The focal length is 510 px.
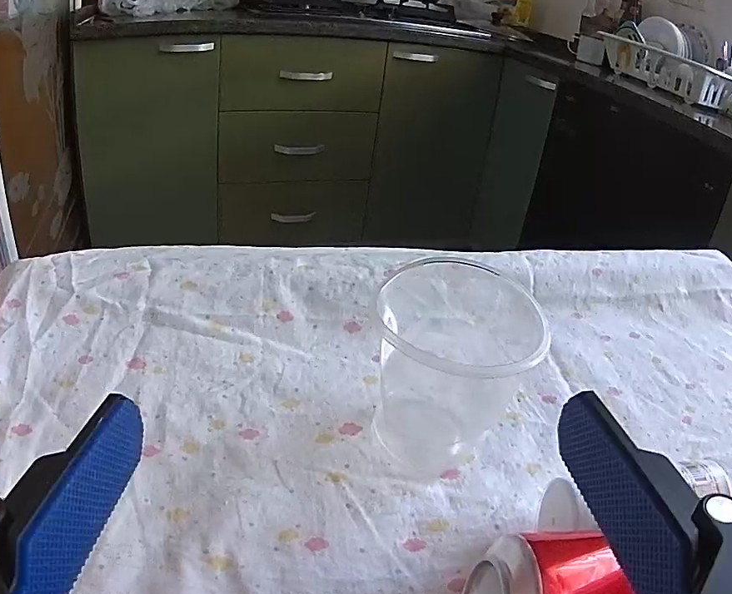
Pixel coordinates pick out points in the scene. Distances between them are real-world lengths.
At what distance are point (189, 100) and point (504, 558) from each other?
1346 mm

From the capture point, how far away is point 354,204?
61.90 inches

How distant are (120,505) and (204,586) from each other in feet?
0.173

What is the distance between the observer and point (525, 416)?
0.267 meters

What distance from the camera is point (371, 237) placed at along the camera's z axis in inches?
65.52

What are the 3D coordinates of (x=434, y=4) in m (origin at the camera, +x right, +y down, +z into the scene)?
(0.240, -0.974, 1.507)

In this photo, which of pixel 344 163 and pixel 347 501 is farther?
pixel 344 163

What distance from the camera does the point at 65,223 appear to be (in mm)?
1174

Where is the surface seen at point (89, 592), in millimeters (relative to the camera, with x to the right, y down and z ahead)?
(-103, 116, 152)

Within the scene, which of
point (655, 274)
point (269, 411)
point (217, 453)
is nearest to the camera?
point (217, 453)

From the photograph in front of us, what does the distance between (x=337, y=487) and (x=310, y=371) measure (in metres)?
0.076

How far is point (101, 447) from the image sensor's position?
0.291ft

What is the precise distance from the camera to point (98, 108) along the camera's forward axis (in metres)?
1.157

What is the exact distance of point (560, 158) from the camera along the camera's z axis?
1.291 m

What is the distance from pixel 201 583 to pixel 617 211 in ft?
3.967

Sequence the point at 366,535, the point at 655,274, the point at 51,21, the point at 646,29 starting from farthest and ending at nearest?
the point at 646,29 → the point at 51,21 → the point at 655,274 → the point at 366,535

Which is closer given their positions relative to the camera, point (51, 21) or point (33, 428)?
point (33, 428)

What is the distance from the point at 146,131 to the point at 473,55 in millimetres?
977

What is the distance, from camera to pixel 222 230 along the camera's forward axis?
1486 millimetres

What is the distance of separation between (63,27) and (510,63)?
1.292 m

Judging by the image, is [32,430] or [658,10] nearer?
[32,430]

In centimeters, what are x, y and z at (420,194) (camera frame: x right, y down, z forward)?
(17.9, -33.0, 162.7)

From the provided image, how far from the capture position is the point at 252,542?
18.8 centimetres
